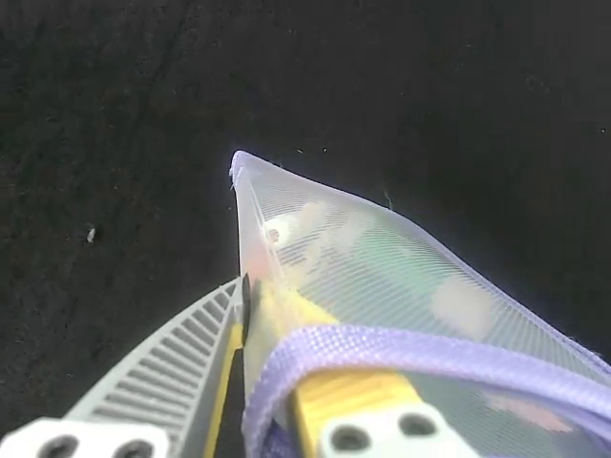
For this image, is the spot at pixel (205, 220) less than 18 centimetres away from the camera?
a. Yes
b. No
b.
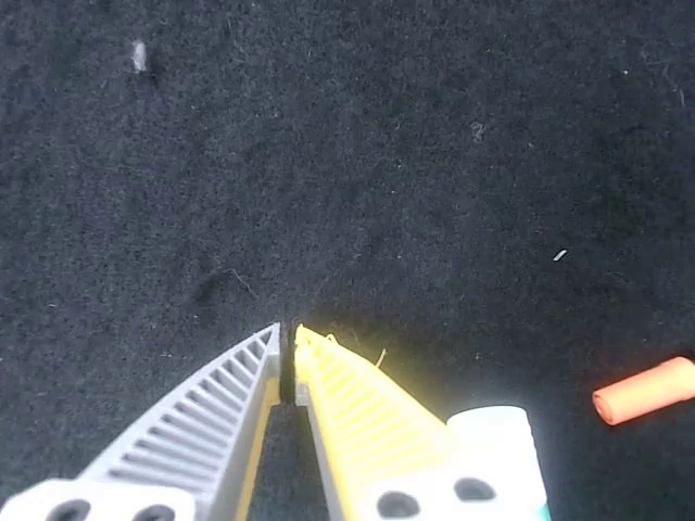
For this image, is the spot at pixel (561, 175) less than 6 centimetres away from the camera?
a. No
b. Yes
a.
